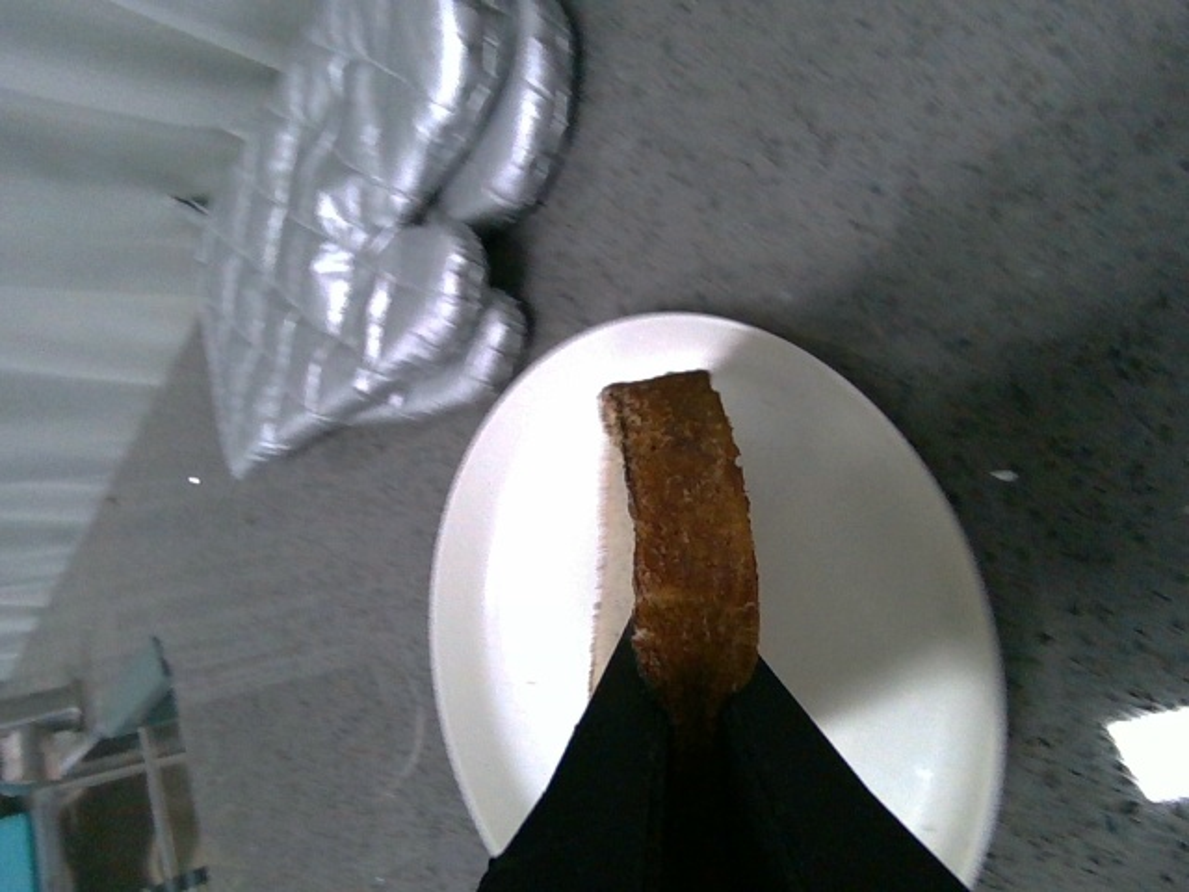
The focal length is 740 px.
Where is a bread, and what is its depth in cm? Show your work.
Pixel: (695, 614)
Opposite edges: (663, 377), (712, 730)
Apparent span = √((712 − 663)² + (730 − 377)²) = 356 px
Actual span ≈ 4.1 cm
Depth = focal length × actual span ÷ apparent span = 740 × 4.1 ÷ 356 = 8.5 cm
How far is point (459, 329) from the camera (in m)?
0.244
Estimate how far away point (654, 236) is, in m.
0.223
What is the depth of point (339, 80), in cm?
27.6
